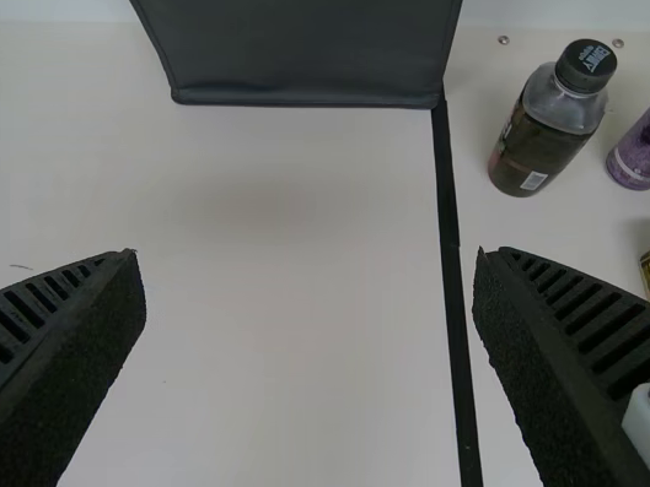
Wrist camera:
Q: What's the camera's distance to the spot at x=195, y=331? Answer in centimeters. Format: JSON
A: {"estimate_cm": 44.2}
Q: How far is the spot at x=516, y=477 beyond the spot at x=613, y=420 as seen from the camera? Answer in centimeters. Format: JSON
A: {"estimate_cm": 32.3}
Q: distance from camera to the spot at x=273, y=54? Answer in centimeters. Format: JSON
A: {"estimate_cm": 47.7}
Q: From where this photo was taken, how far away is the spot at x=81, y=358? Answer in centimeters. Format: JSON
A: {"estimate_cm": 8.7}
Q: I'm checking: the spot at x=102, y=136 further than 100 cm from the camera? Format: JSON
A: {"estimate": false}
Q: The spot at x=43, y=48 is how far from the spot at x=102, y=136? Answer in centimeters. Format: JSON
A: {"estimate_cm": 16.3}
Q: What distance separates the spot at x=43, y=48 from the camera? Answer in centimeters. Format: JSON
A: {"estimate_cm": 58.3}
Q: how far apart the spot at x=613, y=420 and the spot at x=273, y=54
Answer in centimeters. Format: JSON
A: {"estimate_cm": 47.4}
